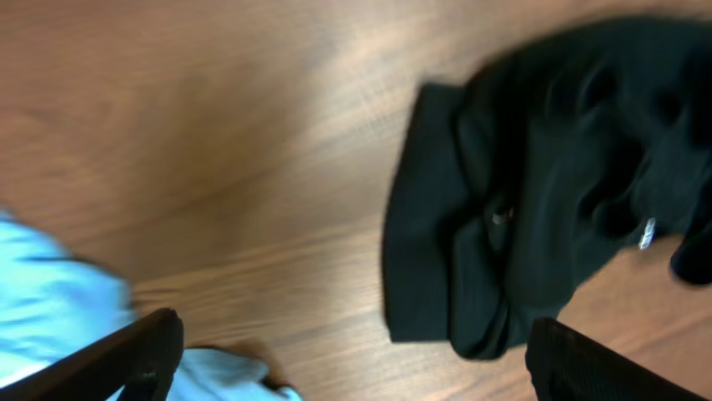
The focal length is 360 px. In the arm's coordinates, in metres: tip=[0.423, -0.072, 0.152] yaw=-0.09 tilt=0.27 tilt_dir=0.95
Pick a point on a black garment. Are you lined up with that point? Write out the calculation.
Black garment: at (557, 150)
Going straight down, the gripper lands at: (324, 199)
Error right in the picture ≈ 0.130 m
Error up in the picture ≈ 0.037 m
Picture right, in the arm's axes = (cos(yaw), sin(yaw)) = (cos(-0.09), sin(-0.09)) = (0.996, -0.090)
Picture up, in the arm's axes = (-sin(yaw), cos(yaw)) = (0.090, 0.996)
Move = error right * picture right + error up * picture up = 0.130 * (0.996, -0.090) + 0.037 * (0.090, 0.996) = (0.133, 0.025) m
Target = tip + move = (0.423, -0.072) + (0.133, 0.025) = (0.556, -0.047) m
Distance to move = sqrt(0.133^2 + 0.025^2) = 0.135 m
Lined up (within 0.02 m)? 0.135 >= 0.02, so no
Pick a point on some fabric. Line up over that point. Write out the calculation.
Fabric: at (62, 300)
Going straight down, the gripper lands at: (324, 199)
Error right in the picture ≈ -0.173 m
Error up in the picture ≈ -0.064 m
Picture right, in the arm's axes = (cos(yaw), sin(yaw)) = (cos(-0.09), sin(-0.09)) = (0.996, -0.090)
Picture up, in the arm's axes = (-sin(yaw), cos(yaw)) = (0.090, 0.996)
Move = error right * picture right + error up * picture up = -0.173 * (0.996, -0.090) + (-0.064) * (0.090, 0.996) = (-0.178, -0.048) m
Target = tip + move = (0.423, -0.072) + (-0.178, -0.048) = (0.245, -0.120) m
Distance to move = sqrt((-0.178)^2 + (-0.048)^2) = 0.184 m
Lined up already (within 0.02 m)? 0.184 >= 0.02, so no
